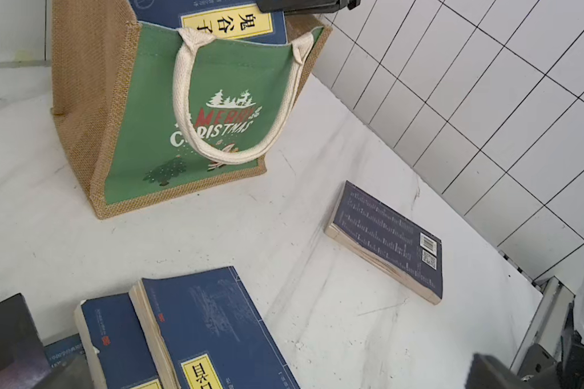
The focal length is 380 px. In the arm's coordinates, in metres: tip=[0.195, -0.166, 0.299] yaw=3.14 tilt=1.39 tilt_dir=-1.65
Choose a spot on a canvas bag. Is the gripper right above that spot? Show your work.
Canvas bag: pixel (238, 78)
Going straight down, the gripper lands: below the image
Error right in the image: about 0.004 m
Error up in the image: about 0.315 m
Image right, in the arm's axes = (cos(yaw), sin(yaw)) = (cos(3.14), sin(3.14)) = (-1.000, 0.002)
Image up, in the arm's axes = (-sin(yaw), cos(yaw)) = (-0.002, -1.000)
Move = error right * image right + error up * image up = 0.004 * (-1.000, 0.002) + 0.315 * (-0.002, -1.000) = (-0.005, -0.315) m
Target = tip + move = (0.195, -0.166) + (-0.005, -0.315) = (0.190, -0.481) m
Length of the move = sqrt((-0.005)^2 + (-0.315)^2) = 0.315 m
Lined up (within 0.02 m)? 0.315 >= 0.02, so no
